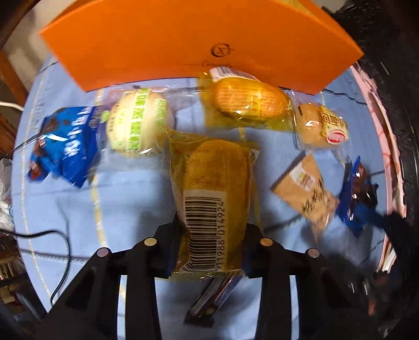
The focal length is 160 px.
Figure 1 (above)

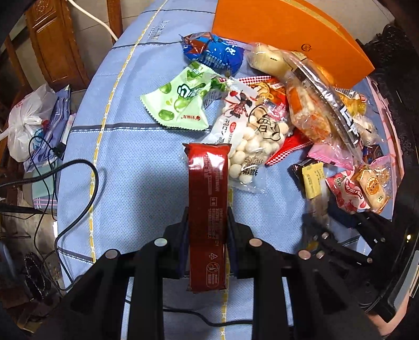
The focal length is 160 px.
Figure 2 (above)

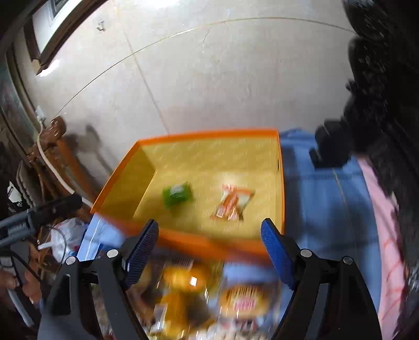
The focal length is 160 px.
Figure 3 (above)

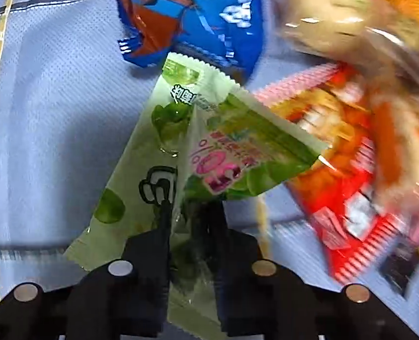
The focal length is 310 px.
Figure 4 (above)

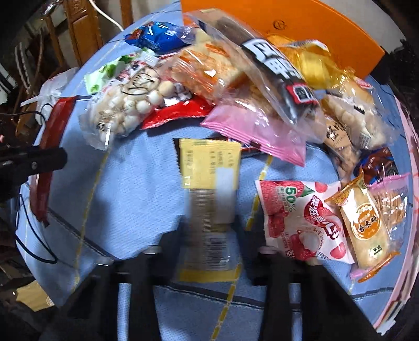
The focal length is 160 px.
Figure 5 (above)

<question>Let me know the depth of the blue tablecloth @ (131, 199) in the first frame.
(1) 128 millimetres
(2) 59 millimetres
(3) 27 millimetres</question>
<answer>1</answer>
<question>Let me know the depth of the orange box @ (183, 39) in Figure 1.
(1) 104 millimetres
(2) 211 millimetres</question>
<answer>1</answer>
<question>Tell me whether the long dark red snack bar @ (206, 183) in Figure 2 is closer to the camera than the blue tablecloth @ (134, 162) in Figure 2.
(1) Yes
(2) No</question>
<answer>1</answer>
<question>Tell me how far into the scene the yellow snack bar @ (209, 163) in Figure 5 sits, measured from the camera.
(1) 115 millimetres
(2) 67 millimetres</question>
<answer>1</answer>
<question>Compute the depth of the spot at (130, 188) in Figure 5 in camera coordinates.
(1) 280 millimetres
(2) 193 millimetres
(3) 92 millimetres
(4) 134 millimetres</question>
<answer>4</answer>
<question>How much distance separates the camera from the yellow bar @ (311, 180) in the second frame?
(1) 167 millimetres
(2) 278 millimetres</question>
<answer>1</answer>
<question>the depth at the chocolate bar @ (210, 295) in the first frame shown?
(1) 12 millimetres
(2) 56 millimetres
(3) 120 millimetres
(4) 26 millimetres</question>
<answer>3</answer>
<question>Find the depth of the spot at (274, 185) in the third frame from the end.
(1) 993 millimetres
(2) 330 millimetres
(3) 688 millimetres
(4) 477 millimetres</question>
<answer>2</answer>
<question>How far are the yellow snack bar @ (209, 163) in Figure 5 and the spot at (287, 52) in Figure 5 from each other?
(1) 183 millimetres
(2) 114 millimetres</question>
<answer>2</answer>
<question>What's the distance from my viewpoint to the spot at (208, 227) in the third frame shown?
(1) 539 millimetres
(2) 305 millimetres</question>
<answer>2</answer>
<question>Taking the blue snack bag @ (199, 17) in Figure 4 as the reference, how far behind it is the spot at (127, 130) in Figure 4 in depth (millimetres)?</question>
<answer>32 millimetres.</answer>
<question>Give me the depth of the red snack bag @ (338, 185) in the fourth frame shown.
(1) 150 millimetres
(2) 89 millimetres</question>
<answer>1</answer>
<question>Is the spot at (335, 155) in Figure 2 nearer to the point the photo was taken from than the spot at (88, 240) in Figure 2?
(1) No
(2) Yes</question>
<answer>1</answer>
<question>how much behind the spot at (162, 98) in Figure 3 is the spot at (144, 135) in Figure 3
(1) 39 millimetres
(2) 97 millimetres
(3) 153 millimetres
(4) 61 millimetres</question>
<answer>2</answer>
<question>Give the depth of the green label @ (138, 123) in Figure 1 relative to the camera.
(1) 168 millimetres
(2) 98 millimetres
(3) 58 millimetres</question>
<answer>2</answer>
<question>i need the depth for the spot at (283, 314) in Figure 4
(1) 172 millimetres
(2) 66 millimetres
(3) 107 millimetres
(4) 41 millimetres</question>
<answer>2</answer>
